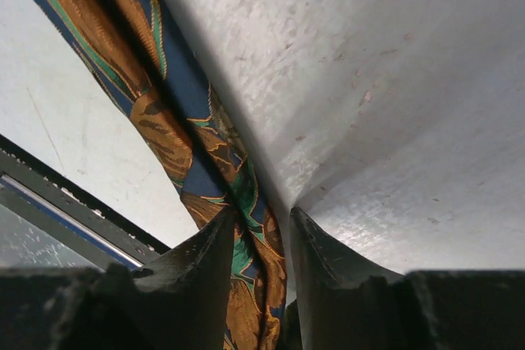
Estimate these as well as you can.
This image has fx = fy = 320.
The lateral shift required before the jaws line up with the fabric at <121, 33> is five centimetres to the left.
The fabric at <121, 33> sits eleven centimetres from the camera.
